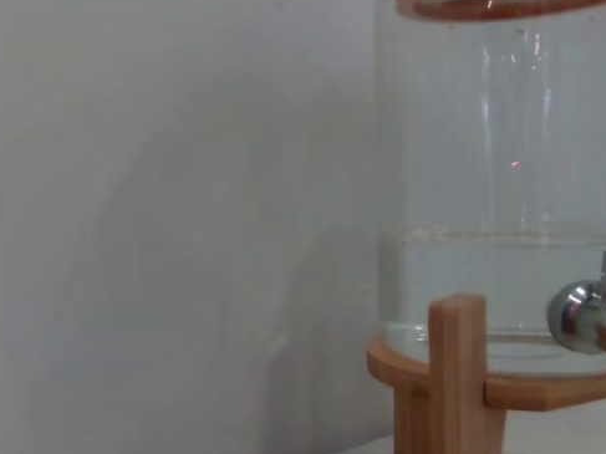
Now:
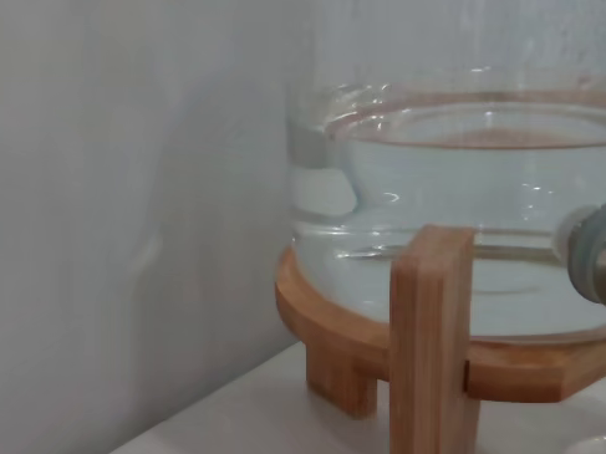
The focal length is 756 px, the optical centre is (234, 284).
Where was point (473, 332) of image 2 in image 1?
[491, 368]
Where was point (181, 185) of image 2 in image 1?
[306, 298]
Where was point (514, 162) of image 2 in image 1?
[513, 259]
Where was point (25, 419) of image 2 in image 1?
[185, 449]
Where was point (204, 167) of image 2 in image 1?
[323, 287]
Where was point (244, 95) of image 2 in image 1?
[355, 241]
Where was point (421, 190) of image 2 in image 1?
[457, 277]
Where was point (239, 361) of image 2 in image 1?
[342, 444]
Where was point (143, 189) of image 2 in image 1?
[280, 297]
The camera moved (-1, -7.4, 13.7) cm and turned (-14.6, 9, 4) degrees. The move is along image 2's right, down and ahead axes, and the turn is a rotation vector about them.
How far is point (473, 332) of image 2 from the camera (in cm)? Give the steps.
Match in image 1: (491, 368)
Lens distortion: small
Corrected for the turn = (491, 368) rotated by (14.6, -9, -4) degrees = (363, 161)
Parallax in y = 161 - 332 = -171 px
Pixels from centre = 161 - 284 = -123 px
Depth = (focal length * move down - pixels from centre * move ahead) / parallax = (756 * (-7.4) - (-123) * 13.7) / (-171) = (-5594.4 - (-1685.1)) / (-171) = -3909.3 / (-171) = 22.9 cm
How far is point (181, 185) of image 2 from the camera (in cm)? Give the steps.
Match in image 1: (306, 298)
Lens distortion: small
Corrected for the turn = (306, 298) rotated by (14.6, -9, -4) degrees = (181, 101)
Parallax in y = 101 - 185 = -84 px
Pixels from centre = 101 - 284 = -183 px
Depth = (focal length * move down - pixels from centre * move ahead) / parallax = (756 * (-7.4) - (-183) * 13.7) / (-84) = (-5594.4 - (-2507.1)) / (-84) = -3087.3 / (-84) = 36.8 cm
